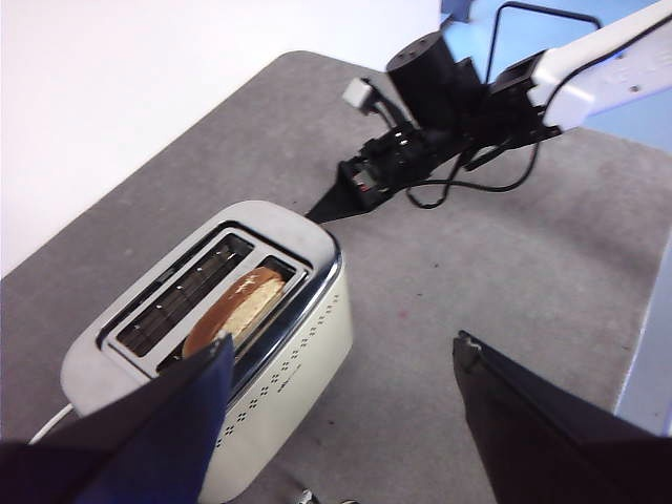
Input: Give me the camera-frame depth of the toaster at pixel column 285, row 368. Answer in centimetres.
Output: 41.6 cm
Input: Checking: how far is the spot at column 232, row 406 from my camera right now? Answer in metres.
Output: 0.373 m
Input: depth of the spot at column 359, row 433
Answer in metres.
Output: 0.520 m
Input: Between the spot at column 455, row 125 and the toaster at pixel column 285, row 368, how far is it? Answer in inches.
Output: 11.9 in
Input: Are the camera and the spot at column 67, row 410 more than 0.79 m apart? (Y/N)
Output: N
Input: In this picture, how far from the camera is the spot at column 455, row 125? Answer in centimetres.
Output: 50.2 cm
